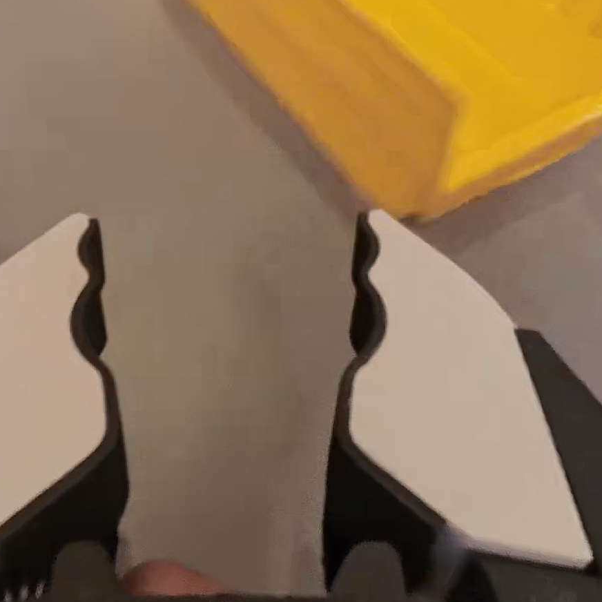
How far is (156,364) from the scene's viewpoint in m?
0.257

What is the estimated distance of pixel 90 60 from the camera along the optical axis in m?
0.343

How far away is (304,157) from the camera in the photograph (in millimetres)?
343

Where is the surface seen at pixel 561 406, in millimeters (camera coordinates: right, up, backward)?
(35, -14, -83)

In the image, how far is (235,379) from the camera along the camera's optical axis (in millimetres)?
263

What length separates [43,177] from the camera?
11.46 inches

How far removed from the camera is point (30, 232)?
27.3 centimetres

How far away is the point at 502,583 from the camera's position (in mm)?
63

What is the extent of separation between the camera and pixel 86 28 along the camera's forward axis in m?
0.357

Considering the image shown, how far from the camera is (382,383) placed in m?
0.083
